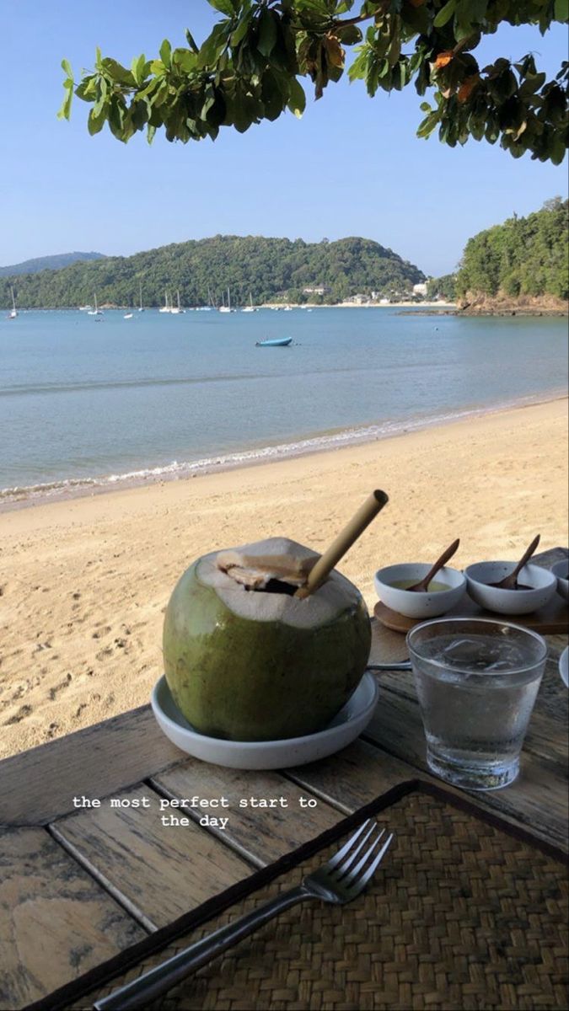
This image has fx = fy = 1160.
Query: depth from camera for the white plate at x=266, y=748
Roughly is fine.
Result: 34 inches
Query: Measured side to side, is the green coconut at x=263, y=643 larger than 10 inches?
Result: No
